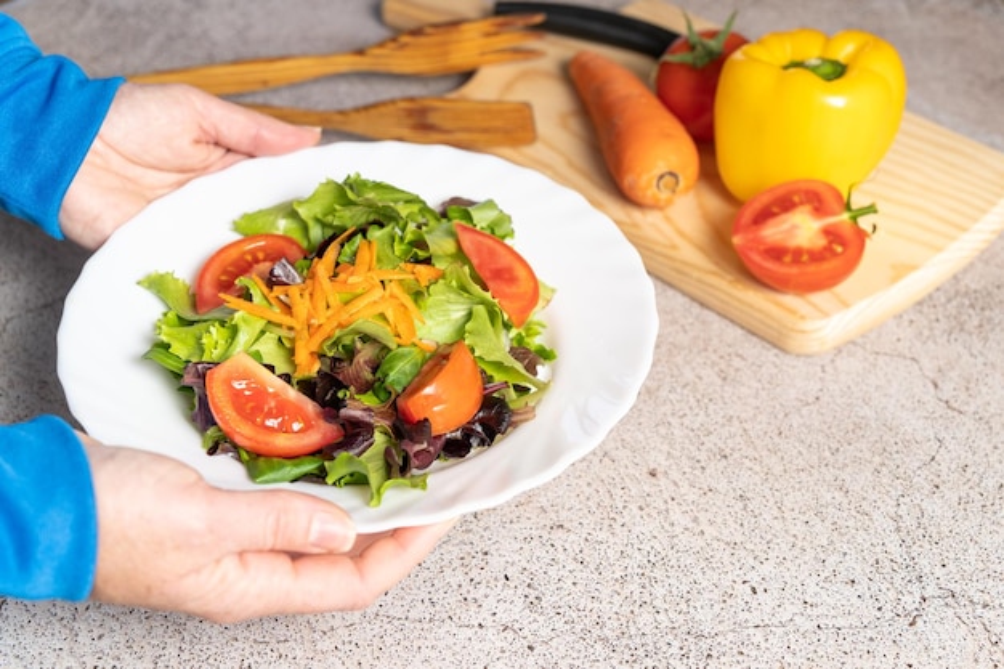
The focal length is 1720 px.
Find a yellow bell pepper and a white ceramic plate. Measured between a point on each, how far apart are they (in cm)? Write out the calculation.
Yellow bell pepper: pixel (807, 109), depth ≈ 80.7 cm
White ceramic plate: pixel (544, 233), depth ≈ 75.6 cm
Difference in the image plane ≈ 13.8 cm
Depth difference = 80.7 - 75.6 = 5.1 cm
Straight-line distance = √(difference in the image plane² + depth difference²) = √(13.8² + 5.1²) = 14.7 cm
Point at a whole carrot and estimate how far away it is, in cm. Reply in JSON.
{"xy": [635, 132], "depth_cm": 83.9}
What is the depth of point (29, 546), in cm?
59.9
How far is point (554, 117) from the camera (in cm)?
90.7
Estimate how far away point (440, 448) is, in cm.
66.0
